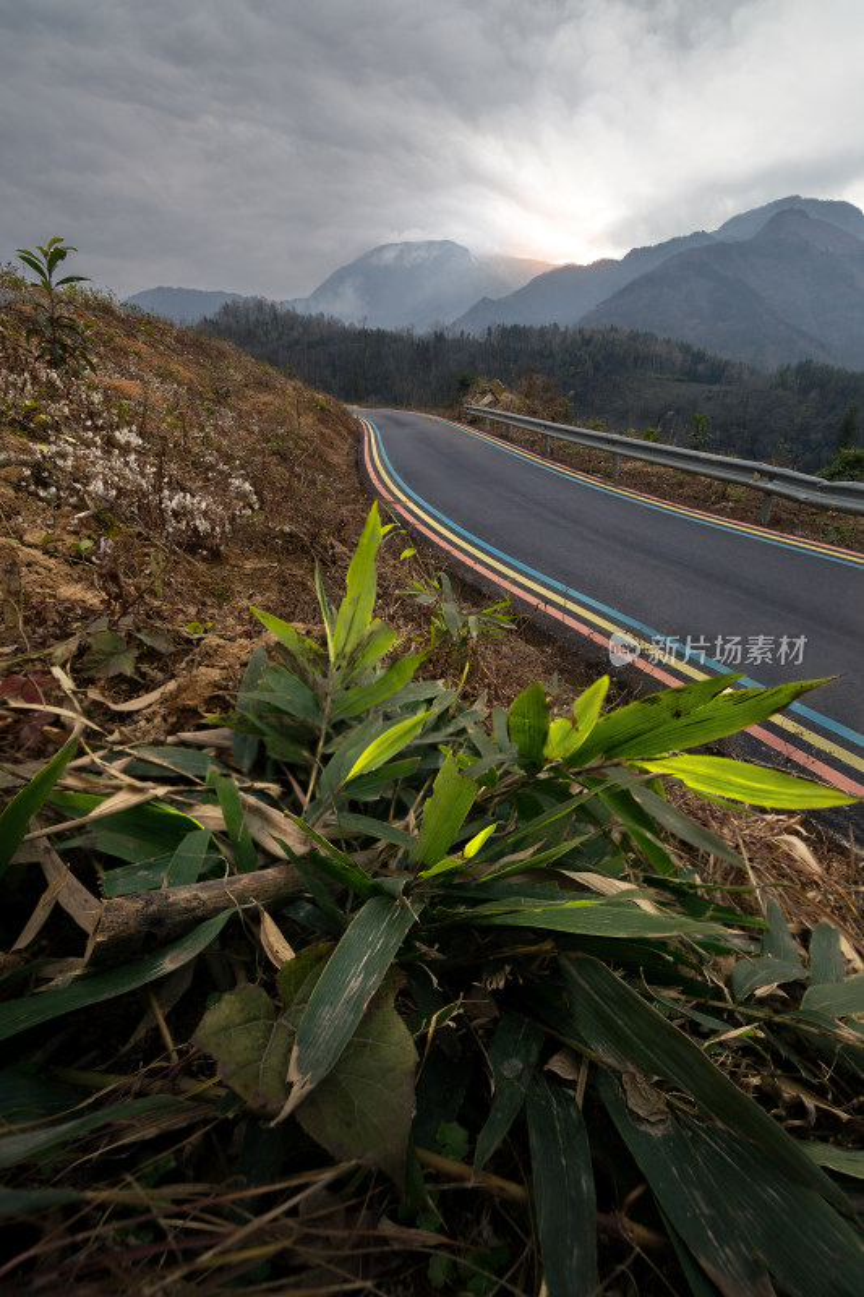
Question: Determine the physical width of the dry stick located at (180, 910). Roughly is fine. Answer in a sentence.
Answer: I'd put it at 28 mm.

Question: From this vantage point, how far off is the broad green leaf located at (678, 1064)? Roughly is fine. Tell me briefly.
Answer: Estimated at 354 mm.

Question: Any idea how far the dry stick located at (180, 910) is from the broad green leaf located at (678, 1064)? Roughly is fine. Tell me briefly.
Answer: About 306 mm.

